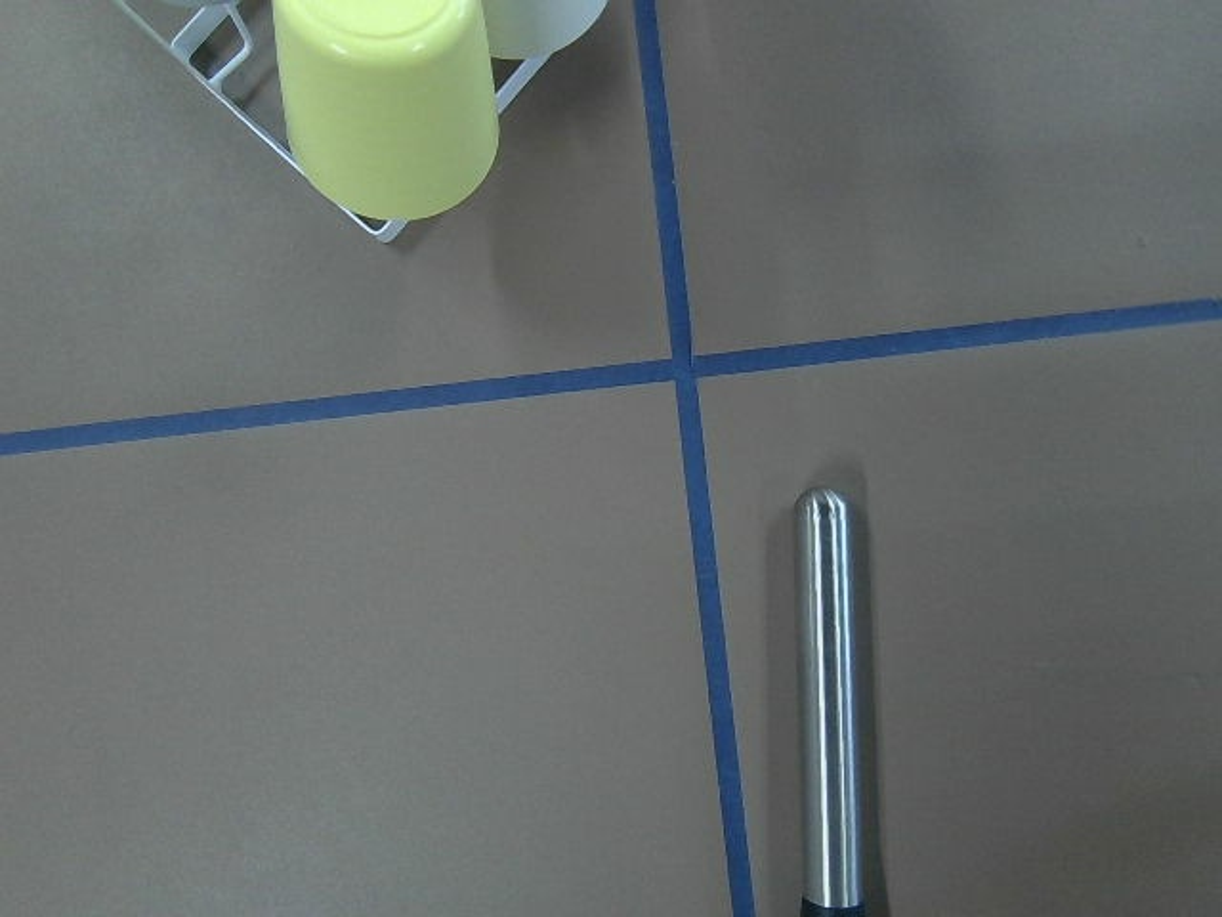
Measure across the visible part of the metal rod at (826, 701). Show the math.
Physical span ≈ 2.2 cm
Edges: (801, 702), (855, 701)
Span in pixels = sqrt((855 - 801)^2 + (702 - 701)^2) = 54 px
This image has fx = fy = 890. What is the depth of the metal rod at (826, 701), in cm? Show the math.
Depth = focal length * physical span / span in pixels = 890 * 2.2 / 54 = 36.3 cm
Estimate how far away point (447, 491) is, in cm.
40.2
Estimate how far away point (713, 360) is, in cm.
39.8
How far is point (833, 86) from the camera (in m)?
0.397
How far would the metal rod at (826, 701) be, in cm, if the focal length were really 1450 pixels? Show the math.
Depth = focal length * physical span / span in pixels = 1450 * 2.2 / 54 = 59.1 cm
